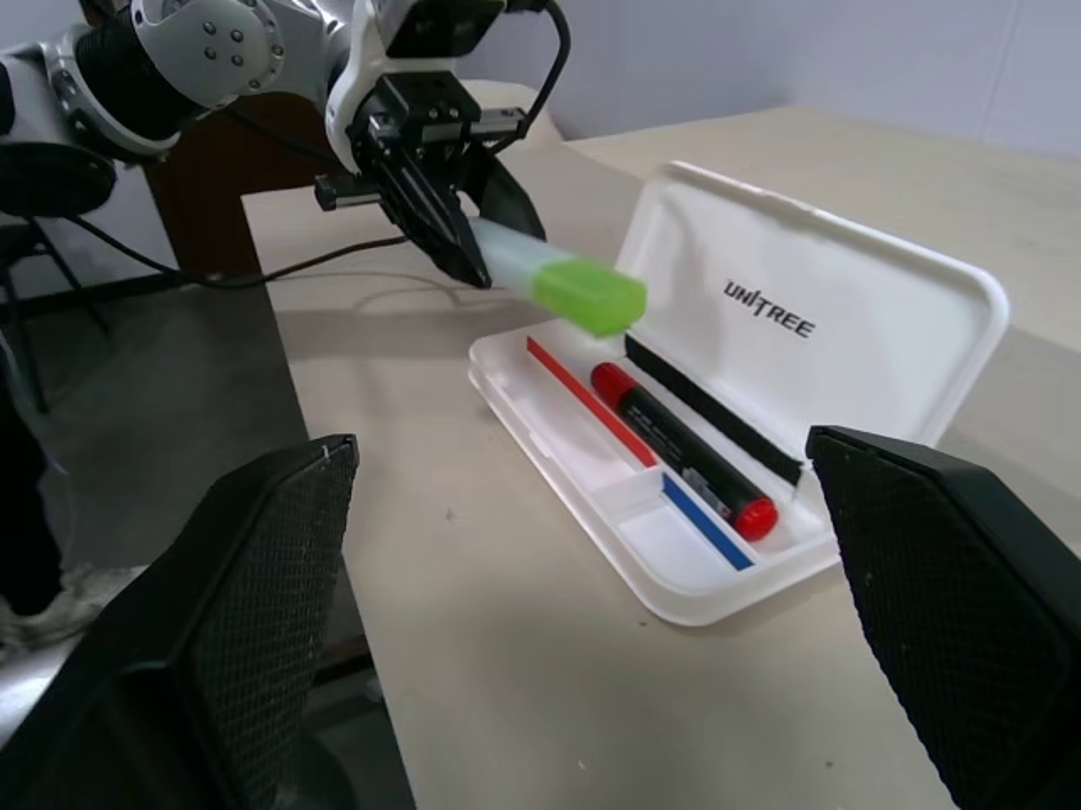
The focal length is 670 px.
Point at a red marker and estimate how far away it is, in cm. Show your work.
Location: (684, 449)
Edges: (669, 465), (696, 433)
Size in pixels = √((696 - 669)² + (465 - 433)²) = 42 px
Physical size ≈ 1.8 cm
Distance from the camera = focal length × physical size / size in pixels = 670 × 1.8 / 42 = 28.7 cm
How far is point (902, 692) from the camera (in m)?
0.077
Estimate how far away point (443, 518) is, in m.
0.273
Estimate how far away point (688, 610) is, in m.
0.219
